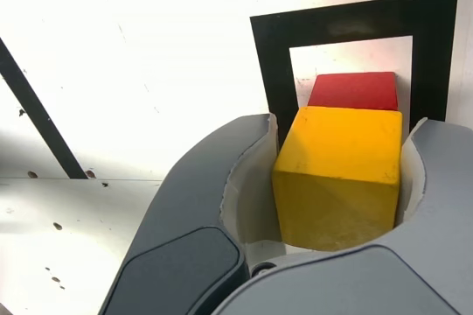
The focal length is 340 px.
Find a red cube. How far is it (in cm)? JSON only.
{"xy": [360, 91], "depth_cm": 16.0}
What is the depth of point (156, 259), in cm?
7.0
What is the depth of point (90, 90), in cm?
22.7
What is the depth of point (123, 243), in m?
0.33
